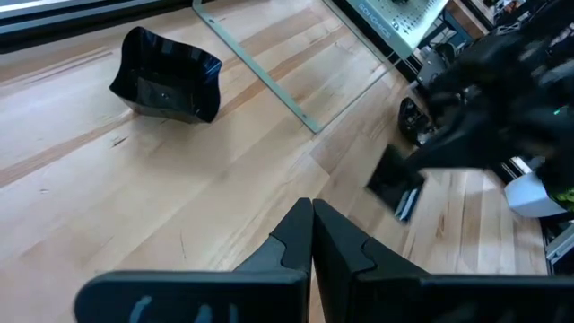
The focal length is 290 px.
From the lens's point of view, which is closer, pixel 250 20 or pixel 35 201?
pixel 35 201

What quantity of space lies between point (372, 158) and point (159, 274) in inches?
16.18

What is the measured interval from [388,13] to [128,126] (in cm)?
26.4

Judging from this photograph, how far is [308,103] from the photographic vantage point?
15.79 inches

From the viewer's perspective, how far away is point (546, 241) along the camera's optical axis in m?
0.600

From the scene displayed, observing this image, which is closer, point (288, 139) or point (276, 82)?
point (288, 139)

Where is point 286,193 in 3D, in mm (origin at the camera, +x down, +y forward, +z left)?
(31, 311, 3)

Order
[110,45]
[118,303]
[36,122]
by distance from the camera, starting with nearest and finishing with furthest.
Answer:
[118,303]
[36,122]
[110,45]

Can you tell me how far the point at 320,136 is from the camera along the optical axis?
1.255 feet

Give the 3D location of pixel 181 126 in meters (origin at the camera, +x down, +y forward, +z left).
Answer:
(-0.036, 0.281, 0.104)

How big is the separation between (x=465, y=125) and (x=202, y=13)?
33.4 cm

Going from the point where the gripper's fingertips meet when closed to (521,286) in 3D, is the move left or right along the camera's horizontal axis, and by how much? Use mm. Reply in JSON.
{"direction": "right", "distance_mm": 19}

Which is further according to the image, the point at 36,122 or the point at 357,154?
the point at 357,154

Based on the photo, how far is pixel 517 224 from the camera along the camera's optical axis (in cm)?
57.5

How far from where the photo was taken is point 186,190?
255 millimetres

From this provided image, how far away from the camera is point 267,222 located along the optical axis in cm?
28.3

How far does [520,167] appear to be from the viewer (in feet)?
2.083

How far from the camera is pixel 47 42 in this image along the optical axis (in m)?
0.249

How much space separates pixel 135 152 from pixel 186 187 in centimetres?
5.1

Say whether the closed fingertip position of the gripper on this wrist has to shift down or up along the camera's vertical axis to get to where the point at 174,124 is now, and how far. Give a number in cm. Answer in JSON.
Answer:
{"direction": "up", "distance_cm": 5.7}

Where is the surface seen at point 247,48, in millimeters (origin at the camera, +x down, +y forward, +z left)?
(-153, 386, 56)

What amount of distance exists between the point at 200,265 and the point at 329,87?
0.321 m

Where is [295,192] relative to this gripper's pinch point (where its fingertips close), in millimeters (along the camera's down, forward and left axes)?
(12, 209, 3)

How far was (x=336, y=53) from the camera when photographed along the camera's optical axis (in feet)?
1.665

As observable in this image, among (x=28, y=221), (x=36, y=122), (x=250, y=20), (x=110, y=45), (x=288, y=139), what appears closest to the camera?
(x=28, y=221)

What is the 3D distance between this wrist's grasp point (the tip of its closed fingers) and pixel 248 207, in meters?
0.179

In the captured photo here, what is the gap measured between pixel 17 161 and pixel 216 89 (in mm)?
162
